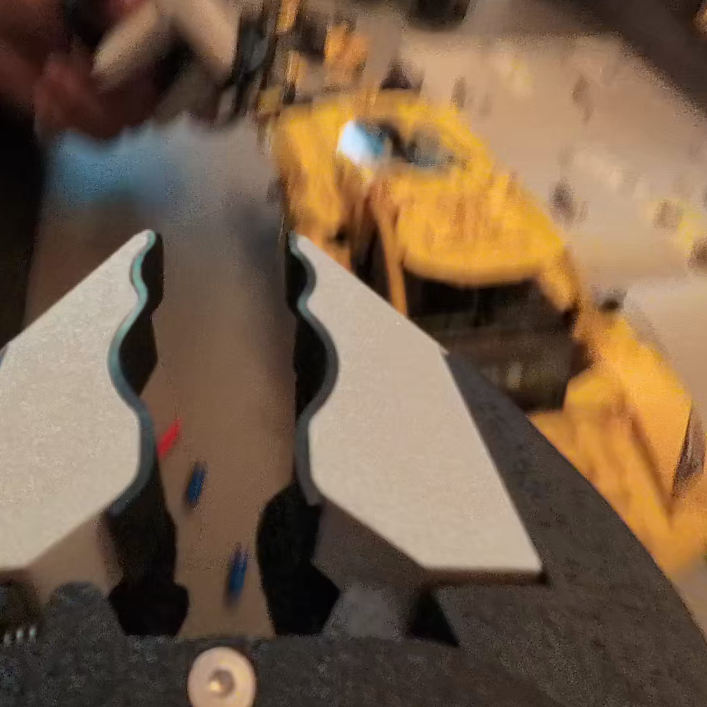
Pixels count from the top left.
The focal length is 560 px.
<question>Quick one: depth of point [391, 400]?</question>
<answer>8.9 centimeters</answer>
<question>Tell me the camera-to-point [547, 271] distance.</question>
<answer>27.6 centimeters</answer>
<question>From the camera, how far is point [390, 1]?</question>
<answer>50.3 centimeters</answer>
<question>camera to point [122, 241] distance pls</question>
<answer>27.9 centimeters</answer>
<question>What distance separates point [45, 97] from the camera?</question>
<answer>24.6 centimeters</answer>
